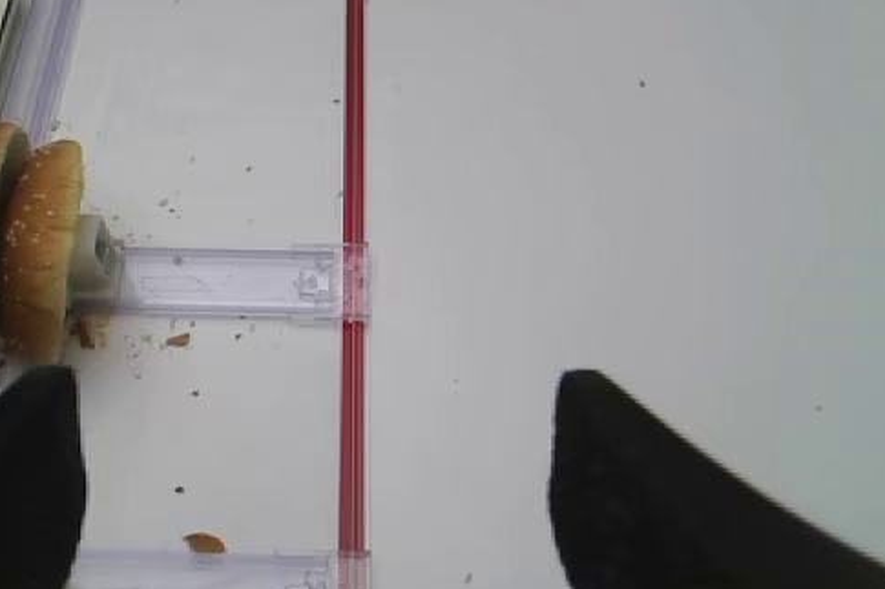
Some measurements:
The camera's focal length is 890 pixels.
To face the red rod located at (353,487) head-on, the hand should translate 1.5 centimetres to the right and 16.9 centimetres down.
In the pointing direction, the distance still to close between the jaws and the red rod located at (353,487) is 19.2 centimetres.
